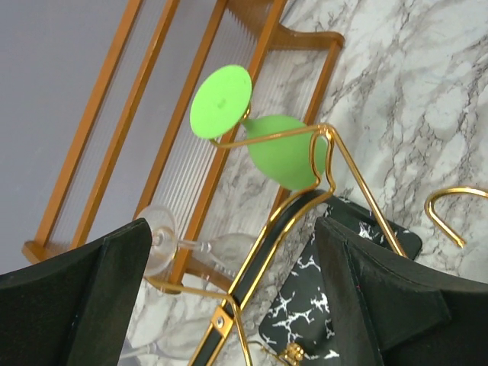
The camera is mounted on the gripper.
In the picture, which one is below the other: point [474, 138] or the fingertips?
the fingertips
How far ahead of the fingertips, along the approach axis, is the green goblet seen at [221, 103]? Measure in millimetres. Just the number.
158
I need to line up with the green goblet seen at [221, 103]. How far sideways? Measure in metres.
left: 0.015
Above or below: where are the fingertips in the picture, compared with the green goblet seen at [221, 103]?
below
